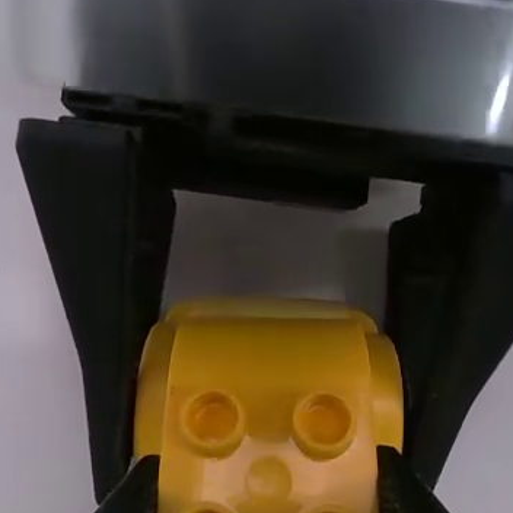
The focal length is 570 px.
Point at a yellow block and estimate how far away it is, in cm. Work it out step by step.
Location: (270, 400)
Edge pixels: (161, 461), (375, 461)
Size in the image = 375 - 161 = 214 px
Physical size ≈ 3.1 cm
Distance = focal length * physical size / size in the image = 570 * 3.1 / 214 = 8.3 cm
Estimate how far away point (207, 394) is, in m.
0.086
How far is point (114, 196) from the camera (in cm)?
9.7
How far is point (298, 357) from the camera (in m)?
0.093
